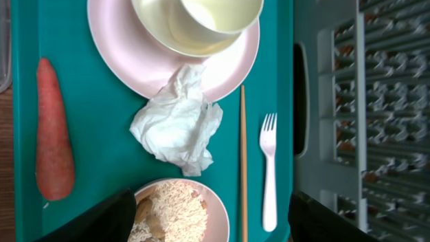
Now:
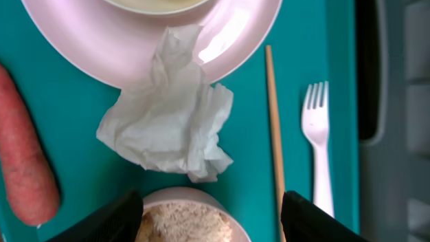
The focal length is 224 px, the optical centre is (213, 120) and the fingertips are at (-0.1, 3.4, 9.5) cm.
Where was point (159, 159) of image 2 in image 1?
[167, 151]
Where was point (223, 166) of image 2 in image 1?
[206, 165]
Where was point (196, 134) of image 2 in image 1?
[202, 134]
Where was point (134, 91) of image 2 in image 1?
[161, 100]
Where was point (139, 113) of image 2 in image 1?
[164, 115]
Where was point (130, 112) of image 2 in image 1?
[158, 114]
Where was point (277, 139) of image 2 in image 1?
[244, 148]
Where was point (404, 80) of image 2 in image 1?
[318, 117]
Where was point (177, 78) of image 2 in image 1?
[190, 96]
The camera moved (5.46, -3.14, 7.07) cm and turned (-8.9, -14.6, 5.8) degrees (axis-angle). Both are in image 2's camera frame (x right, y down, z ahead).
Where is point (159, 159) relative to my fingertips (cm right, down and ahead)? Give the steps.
Match in image 1: (167, 151)
Lens distortion: small
Without the rotation = (167, 151) rotated by (8.9, 14.6, -5.8) degrees = (226, 117)
Parallax in x = 226 − 159 = 67 px
Pixels from centre = 226 − 213 = 13 px
Depth = (focal length × move right − pixels from centre × move ahead) ÷ parallax = (224 × 5.46 − 13 × 7.07) ÷ 67 = (1223.04 − 91.91) ÷ 67 = 1131.13 ÷ 67 = 16.9 cm
Right of the camera = (x − centre x) × depth ÷ focal length = (159 − 213) × 16.9 ÷ 224 = -4.1 cm
Down from the camera = (y − centre y) × depth ÷ focal length = (159 − 120) × 16.9 ÷ 224 = 2.9 cm
Offset = (right, down, depth) − fingertips = (-4.1, 2.9, 16.9) − (-0.1, 3.4, 9.5) = (-4.0, -0.5, 7.4) cm
If I closed now, would that point be between the fingertips? no
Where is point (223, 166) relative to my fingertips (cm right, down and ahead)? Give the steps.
Match in image 1: (206, 165)
Lens distortion: small
Without the rotation = (206, 165) rotated by (8.9, 14.6, -5.8) degrees = (266, 128)
Parallax in x = 266 − 223 = 43 px
Pixels from centre = 266 − 213 = 53 px
Depth = (focal length × move right − pixels from centre × move ahead) ÷ parallax = (224 × 5.46 − 53 × 7.07) ÷ 43 = (1223.04 − 374.71) ÷ 43 = 848.33 ÷ 43 = 19.7 cm
Right of the camera = (x − centre x) × depth ÷ focal length = (223 − 213) × 19.7 ÷ 224 = 0.9 cm
Down from the camera = (y − centre y) × depth ÷ focal length = (166 − 120) × 19.7 ÷ 224 = 4.0 cm
Offset = (right, down, depth) − fingertips = (0.9, 4.0, 19.7) − (-0.1, 3.4, 9.5) = (1.0, 0.6, 10.2) cm
If I closed now, would that point be between the fingertips? no
